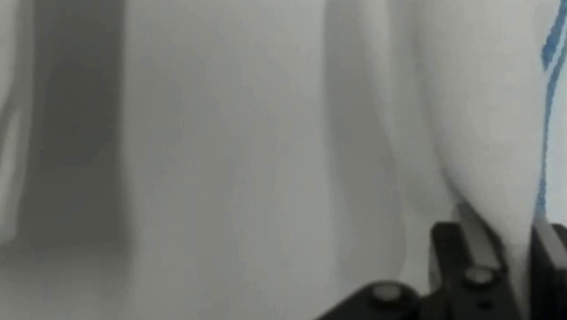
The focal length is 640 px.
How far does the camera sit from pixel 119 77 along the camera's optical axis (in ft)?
0.710

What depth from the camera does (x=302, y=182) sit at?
9.02 inches

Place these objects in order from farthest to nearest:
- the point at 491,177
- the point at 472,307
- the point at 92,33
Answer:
the point at 92,33
the point at 491,177
the point at 472,307

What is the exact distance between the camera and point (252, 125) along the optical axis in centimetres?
22.5

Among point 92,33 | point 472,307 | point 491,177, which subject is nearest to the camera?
point 472,307

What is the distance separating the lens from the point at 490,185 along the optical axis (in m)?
0.150

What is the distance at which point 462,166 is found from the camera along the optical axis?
0.154 meters

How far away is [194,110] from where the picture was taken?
0.221 m

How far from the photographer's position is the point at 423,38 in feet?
0.529

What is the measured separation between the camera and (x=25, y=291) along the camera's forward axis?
21.6 cm

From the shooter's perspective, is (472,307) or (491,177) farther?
(491,177)

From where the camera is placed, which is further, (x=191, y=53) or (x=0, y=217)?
(x=191, y=53)

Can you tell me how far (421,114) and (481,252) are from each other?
0.158 feet

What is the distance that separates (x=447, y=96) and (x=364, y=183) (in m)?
0.082

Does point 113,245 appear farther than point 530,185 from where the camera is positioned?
Yes

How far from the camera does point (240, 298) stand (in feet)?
0.750

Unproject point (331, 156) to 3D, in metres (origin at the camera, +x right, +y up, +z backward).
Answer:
(0.017, 0.001, -0.231)

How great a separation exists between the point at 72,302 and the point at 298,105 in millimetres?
98

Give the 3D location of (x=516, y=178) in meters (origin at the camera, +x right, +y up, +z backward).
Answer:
(0.057, -0.004, -0.149)

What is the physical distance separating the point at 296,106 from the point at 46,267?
0.314 ft

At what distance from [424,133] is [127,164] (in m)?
0.100

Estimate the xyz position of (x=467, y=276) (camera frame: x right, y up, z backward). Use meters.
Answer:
(0.037, -0.023, -0.124)

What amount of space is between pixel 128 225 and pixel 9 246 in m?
0.035
